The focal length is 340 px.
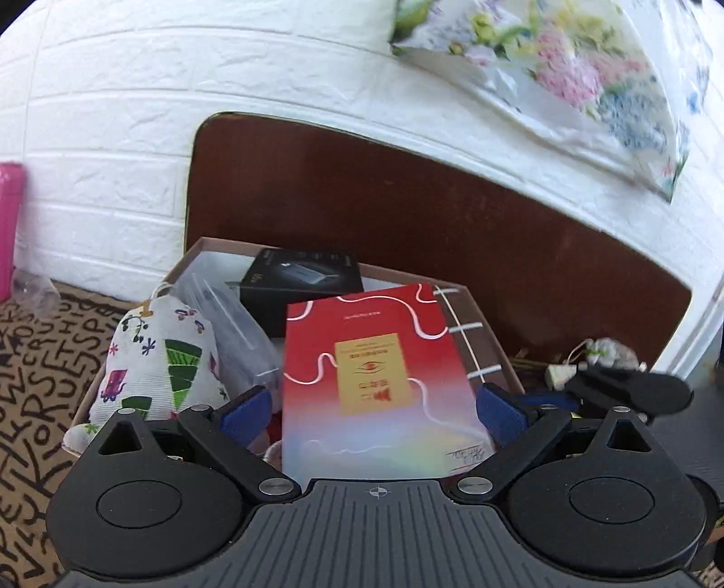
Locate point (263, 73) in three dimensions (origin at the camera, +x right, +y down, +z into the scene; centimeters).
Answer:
(-11.2, -23.5, 27.1)

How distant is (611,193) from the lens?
37.5 cm

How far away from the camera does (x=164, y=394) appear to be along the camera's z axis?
0.477 feet

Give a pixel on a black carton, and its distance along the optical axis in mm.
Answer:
(302, 280), 276 mm

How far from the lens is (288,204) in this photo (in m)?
0.336

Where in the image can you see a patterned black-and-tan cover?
[40, 362]

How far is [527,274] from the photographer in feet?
1.321

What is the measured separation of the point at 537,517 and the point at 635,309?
1.902 feet

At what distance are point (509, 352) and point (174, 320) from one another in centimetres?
43.2

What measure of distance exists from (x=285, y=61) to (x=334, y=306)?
0.257 meters

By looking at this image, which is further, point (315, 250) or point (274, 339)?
point (315, 250)

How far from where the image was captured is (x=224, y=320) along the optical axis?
0.222 meters

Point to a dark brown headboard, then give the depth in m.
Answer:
(452,217), 0.359 m

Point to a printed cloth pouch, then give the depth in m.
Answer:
(158,362), 0.155 m

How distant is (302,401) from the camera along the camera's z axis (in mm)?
176

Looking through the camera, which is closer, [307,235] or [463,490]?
[463,490]

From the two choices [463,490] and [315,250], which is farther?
[315,250]

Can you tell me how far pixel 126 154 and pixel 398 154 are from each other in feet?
1.040

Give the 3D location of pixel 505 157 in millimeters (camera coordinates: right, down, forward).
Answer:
(152, -171, 345)

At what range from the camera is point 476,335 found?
0.878ft

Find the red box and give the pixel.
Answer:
(375,380)

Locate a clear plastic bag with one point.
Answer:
[226, 316]

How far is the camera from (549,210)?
36.0 centimetres
